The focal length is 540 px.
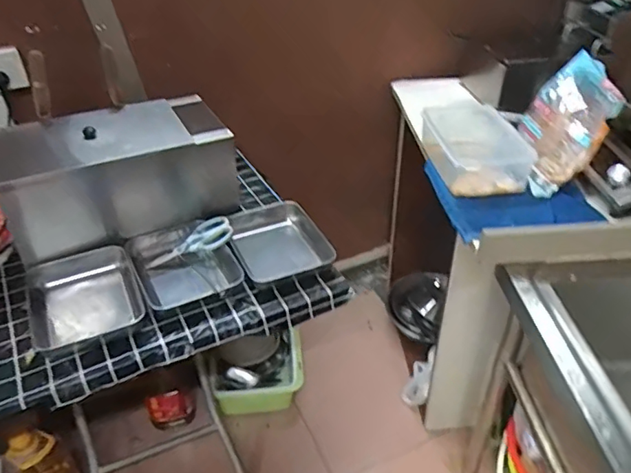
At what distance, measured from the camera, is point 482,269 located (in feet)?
4.208

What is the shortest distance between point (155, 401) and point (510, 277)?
1121mm

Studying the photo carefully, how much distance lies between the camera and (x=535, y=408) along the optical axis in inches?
42.46

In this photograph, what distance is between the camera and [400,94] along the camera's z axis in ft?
5.607

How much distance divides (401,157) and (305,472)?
1049 mm

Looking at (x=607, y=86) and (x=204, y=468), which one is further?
(x=204, y=468)

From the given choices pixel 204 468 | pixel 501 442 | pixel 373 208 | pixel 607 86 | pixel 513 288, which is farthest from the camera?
pixel 373 208

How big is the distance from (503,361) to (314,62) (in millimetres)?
963

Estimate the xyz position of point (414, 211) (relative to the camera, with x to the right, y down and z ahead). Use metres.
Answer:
(0.358, -0.091, 1.941)

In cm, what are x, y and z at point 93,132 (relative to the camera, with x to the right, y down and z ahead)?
(-46.6, -21.9, 115.0)

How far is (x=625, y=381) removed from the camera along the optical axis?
1139mm

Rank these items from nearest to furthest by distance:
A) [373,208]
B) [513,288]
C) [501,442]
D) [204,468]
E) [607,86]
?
[513,288], [607,86], [501,442], [204,468], [373,208]

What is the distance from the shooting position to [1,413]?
3.070ft

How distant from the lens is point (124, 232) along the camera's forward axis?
4.253ft

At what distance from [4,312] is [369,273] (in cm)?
134.0

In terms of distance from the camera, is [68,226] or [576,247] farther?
[68,226]

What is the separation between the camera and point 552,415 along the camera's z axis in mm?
1010

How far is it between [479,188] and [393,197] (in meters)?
0.728

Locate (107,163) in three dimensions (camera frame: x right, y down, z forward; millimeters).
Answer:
(-419, -148, 1105)

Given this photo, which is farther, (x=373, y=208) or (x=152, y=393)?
(x=373, y=208)

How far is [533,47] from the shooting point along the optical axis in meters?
1.591

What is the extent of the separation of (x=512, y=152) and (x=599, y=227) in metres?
0.249

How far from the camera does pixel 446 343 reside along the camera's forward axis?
1436 millimetres
